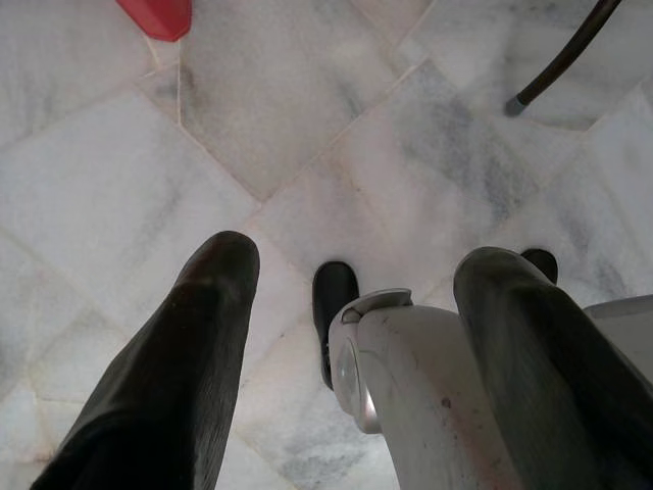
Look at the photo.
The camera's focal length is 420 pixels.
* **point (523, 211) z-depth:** 64.7 centimeters.
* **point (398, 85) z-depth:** 63.0 centimeters.
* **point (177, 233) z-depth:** 62.7 centimeters.
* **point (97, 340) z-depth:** 63.2 centimeters.
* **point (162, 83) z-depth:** 61.5 centimeters.
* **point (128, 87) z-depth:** 61.4 centimeters.
